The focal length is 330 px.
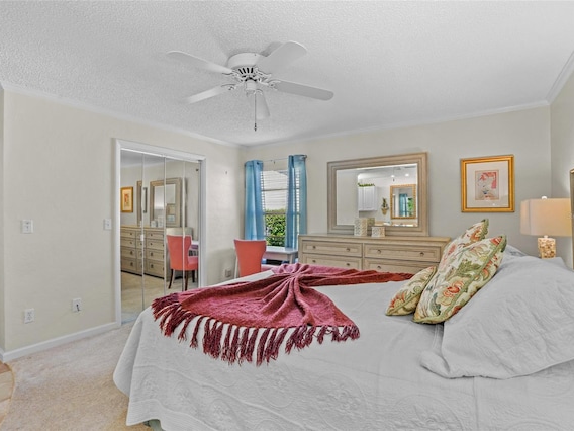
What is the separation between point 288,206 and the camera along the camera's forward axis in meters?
4.98

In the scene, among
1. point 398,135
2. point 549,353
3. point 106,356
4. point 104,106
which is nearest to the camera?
point 549,353

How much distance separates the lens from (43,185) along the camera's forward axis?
3.02m

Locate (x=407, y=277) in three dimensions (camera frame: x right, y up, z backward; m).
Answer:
(0.95, -0.49, -2.62)

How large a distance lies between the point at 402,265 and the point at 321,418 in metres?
2.69

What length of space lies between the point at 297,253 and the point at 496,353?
3.67 metres

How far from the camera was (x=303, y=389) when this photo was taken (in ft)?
4.35

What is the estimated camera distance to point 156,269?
4.08 meters

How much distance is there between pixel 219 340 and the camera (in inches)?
61.2

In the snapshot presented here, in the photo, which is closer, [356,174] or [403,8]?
[403,8]

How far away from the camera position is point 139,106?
3397 mm

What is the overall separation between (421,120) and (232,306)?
3313 mm

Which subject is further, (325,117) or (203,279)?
(203,279)

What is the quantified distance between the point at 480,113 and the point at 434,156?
24.8 inches

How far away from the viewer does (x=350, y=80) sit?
9.11 ft

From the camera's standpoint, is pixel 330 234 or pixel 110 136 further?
pixel 330 234

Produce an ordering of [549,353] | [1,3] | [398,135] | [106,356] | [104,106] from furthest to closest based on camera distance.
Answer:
[398,135], [104,106], [106,356], [1,3], [549,353]

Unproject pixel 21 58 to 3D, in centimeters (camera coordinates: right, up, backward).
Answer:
(-192, 113, -232)

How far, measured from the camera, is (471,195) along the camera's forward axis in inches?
148

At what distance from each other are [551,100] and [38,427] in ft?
16.1

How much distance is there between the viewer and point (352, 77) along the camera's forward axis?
2.72 metres

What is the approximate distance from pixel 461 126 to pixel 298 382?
3.57 meters

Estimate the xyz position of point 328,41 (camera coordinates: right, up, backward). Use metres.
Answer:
(0.27, 1.13, -2.15)
